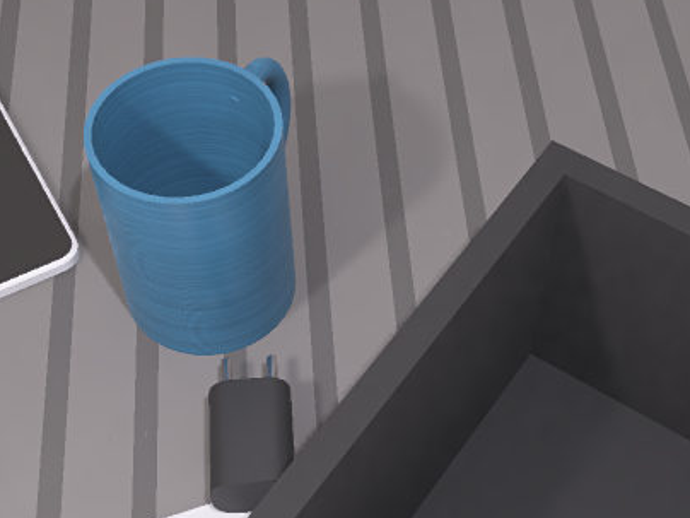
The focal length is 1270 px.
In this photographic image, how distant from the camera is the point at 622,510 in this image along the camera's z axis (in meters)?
0.498

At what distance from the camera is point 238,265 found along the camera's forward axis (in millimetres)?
508

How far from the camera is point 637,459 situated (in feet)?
1.679

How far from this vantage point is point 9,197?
0.596 metres

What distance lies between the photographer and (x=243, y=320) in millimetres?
537

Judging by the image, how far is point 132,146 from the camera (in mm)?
534

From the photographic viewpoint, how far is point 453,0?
26.98 inches

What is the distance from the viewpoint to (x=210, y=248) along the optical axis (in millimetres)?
493
